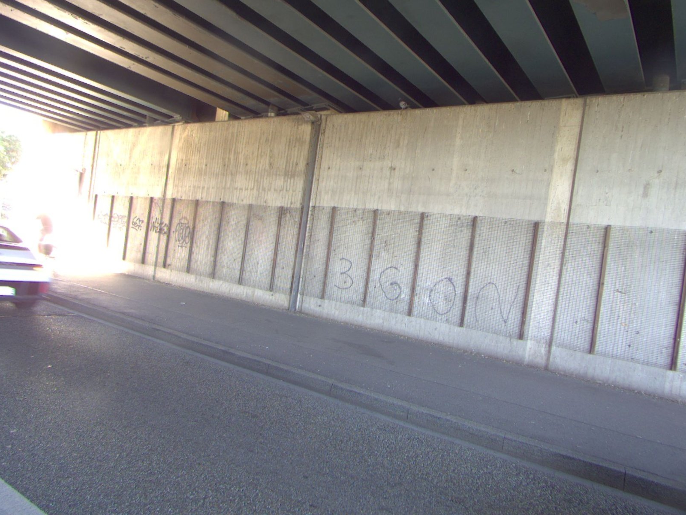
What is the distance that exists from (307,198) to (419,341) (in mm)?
4087

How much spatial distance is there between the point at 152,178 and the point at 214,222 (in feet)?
10.5

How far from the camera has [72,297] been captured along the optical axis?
28.5 feet

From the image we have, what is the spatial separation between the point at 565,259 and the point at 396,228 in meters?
3.17

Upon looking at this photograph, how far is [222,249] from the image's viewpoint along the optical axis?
1139 cm

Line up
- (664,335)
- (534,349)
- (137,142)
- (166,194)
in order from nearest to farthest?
(664,335) → (534,349) → (166,194) → (137,142)

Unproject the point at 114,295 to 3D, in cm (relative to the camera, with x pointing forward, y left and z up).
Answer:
(935, 501, -81)

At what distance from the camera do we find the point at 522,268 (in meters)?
7.37

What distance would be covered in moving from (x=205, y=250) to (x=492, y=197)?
7682 mm

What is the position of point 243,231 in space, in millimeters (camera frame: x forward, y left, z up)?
(11006, 2567, 644)

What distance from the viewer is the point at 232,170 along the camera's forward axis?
448 inches

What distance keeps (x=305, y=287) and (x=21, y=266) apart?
5.24 metres

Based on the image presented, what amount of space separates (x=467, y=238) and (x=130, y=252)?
10.7 meters

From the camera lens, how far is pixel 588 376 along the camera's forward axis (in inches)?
264

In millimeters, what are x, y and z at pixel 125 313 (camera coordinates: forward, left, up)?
(7760, 3966, -977)

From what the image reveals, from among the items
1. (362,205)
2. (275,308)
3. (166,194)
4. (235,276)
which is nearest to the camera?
(362,205)

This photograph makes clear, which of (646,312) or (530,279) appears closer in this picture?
(646,312)

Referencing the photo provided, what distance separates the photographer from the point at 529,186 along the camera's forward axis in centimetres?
741

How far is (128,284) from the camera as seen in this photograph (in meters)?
11.6

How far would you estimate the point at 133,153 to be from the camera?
13918 mm

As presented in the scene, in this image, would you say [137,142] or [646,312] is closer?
[646,312]

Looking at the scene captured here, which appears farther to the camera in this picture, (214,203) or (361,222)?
(214,203)

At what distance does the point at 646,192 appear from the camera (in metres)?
6.51
